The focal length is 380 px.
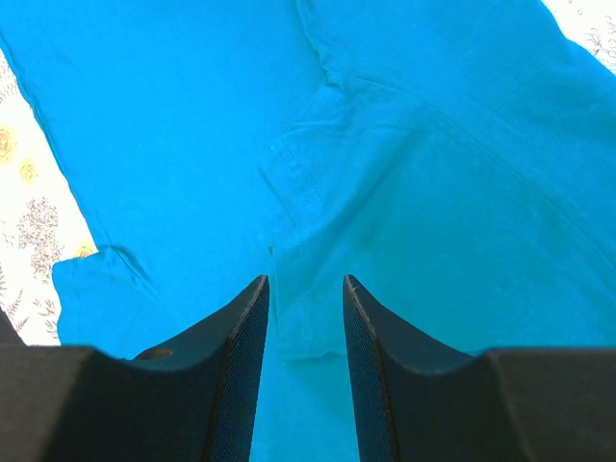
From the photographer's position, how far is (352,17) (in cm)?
22.3

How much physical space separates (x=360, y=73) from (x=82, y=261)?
0.249m

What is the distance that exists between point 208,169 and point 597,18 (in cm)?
23.5

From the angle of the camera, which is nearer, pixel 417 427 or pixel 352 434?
pixel 417 427

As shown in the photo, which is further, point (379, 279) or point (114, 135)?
point (114, 135)

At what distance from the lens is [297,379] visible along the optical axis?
0.241 meters

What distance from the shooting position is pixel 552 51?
185mm

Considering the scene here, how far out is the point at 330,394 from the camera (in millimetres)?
233

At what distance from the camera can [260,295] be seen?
4.77 inches

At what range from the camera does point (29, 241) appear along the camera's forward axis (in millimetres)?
331

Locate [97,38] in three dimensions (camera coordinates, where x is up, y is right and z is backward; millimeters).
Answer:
(158, -168, -298)

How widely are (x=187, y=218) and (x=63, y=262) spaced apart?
0.125m

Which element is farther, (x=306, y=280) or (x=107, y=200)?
(x=107, y=200)

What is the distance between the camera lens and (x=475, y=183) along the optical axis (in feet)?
0.655

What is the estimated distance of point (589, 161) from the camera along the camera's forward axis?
0.590 feet

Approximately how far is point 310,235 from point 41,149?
25.9 cm

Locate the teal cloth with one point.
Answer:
(404, 144)

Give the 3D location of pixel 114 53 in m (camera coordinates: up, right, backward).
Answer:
(0.142, -0.152, -0.293)
